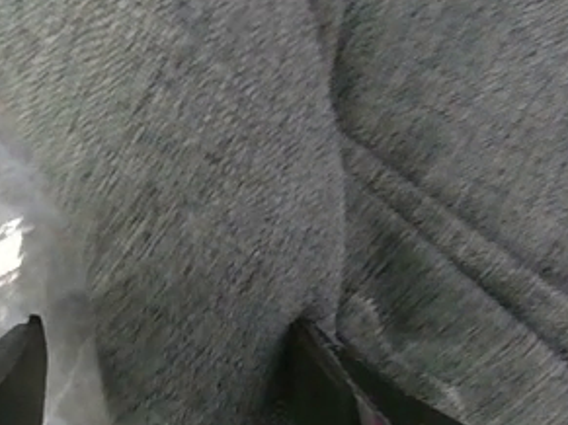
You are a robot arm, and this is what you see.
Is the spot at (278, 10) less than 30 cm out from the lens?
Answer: Yes
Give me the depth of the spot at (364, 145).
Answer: Its depth is about 14.8 cm.
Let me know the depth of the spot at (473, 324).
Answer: It's roughly 14.7 cm from the lens.
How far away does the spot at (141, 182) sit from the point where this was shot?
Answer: Looks like 11.8 cm.
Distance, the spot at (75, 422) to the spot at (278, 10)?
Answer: My estimate is 9.9 cm.
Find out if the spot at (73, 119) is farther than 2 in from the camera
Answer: Yes
